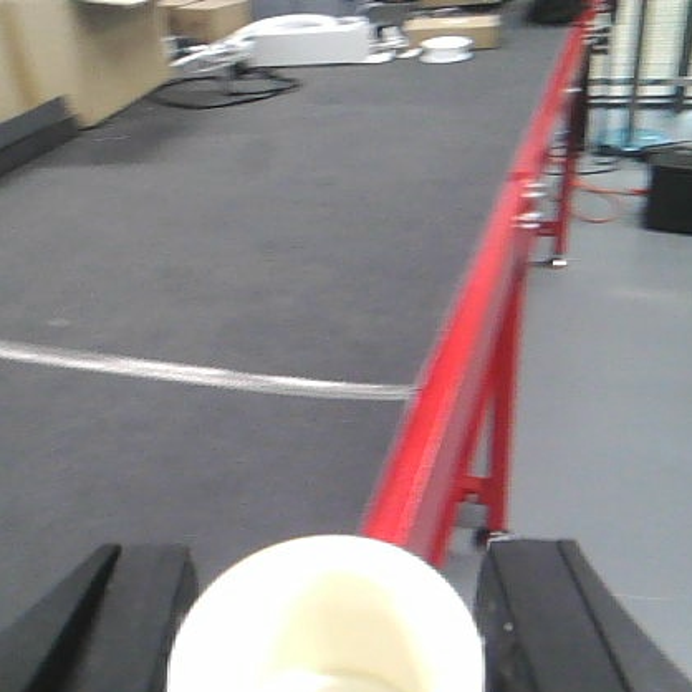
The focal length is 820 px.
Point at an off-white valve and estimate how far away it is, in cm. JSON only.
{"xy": [326, 644], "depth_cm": 14.3}
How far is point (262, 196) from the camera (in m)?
1.118
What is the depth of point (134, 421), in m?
0.703
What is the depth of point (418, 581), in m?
0.127
